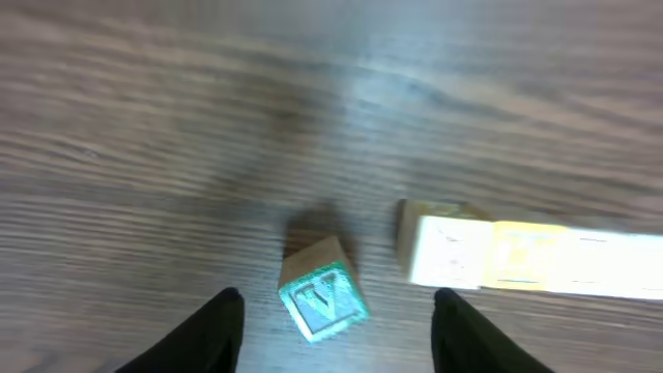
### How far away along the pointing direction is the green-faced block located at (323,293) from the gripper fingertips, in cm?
2.8

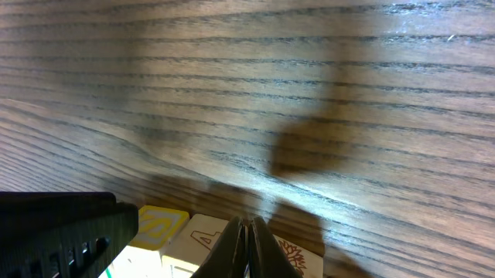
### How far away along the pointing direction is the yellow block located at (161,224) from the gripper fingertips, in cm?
2.2

